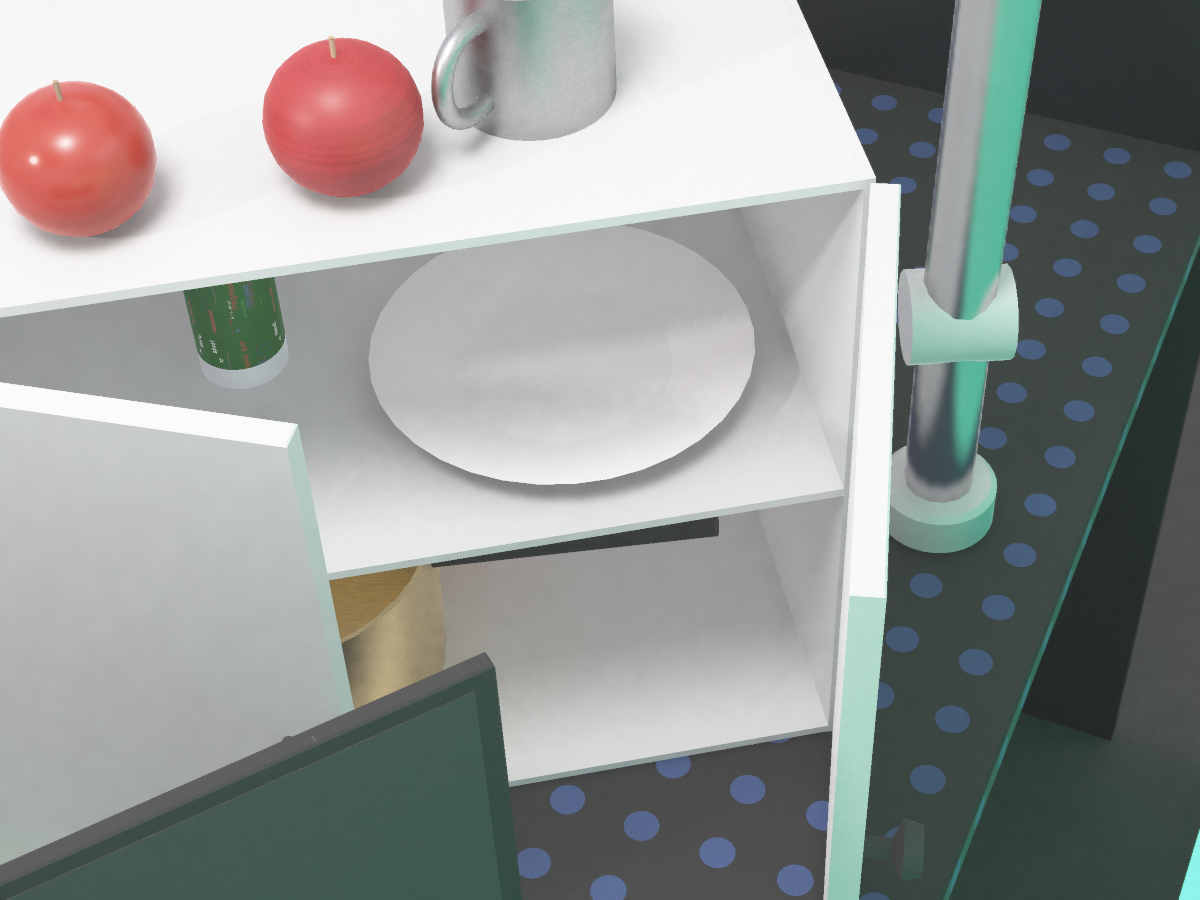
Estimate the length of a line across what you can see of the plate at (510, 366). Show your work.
Actual span ~ 21.4 cm
Edges: (373, 387), (753, 331)
Apparent span = sqrt((753 - 373)**2 + (387 - 331)**2) = 384 px
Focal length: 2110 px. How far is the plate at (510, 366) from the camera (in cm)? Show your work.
Depth = focal length * actual span / apparent span = 2110 * 21.4 / 384 = 117.6 cm
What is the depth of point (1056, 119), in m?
1.690
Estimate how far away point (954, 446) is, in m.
1.322
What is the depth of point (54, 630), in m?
1.001
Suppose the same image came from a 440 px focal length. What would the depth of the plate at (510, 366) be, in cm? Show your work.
Depth = focal length * actual span / apparent span = 440 * 21.4 / 384 = 24.5 cm
